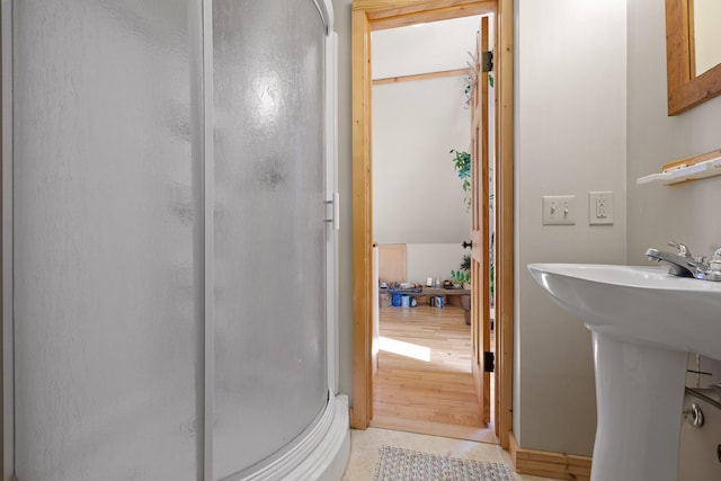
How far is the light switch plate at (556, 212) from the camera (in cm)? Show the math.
Endpoints: (542, 210), (574, 210)
Real size ≈ 12.4 cm
Size in pixels = 574 - 542 = 32 px
Focal length ≈ 340 px
Depth = focal length · real size / size in pixels = 340 · 12.4 / 32 = 131.8 cm
